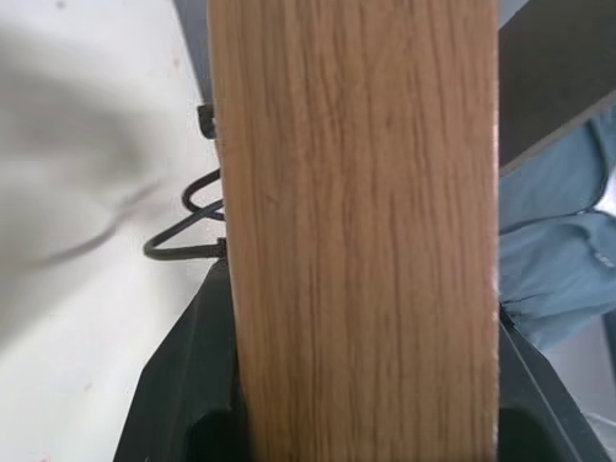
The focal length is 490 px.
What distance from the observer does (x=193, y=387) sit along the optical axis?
0.200ft

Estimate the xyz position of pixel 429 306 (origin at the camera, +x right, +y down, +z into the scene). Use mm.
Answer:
(14, 9, 56)

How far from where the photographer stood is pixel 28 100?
0.707 ft

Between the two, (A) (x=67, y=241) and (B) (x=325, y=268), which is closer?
(B) (x=325, y=268)

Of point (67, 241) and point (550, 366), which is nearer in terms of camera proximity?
point (550, 366)

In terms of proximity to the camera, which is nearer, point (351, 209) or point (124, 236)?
point (351, 209)

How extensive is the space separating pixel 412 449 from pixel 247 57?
1.93 inches

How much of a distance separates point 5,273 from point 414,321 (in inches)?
6.81

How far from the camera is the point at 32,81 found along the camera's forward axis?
221 millimetres

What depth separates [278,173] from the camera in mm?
54

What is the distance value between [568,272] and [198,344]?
102.0 centimetres

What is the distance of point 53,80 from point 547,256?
0.919 metres

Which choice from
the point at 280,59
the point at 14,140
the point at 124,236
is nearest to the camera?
the point at 280,59

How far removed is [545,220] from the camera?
3.032ft

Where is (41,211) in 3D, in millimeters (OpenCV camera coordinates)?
(-117, -8, 205)

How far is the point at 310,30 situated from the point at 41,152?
0.205m

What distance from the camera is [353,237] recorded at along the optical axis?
0.055 meters

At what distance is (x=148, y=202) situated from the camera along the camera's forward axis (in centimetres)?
32.2

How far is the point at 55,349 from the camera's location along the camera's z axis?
0.192 meters

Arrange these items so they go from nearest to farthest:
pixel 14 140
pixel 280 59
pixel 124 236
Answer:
pixel 280 59, pixel 14 140, pixel 124 236

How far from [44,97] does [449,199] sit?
234 millimetres

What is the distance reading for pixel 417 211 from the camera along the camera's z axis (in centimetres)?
5.5

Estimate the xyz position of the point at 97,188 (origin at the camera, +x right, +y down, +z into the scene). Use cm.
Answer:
(-11.5, -2.3, 25.8)
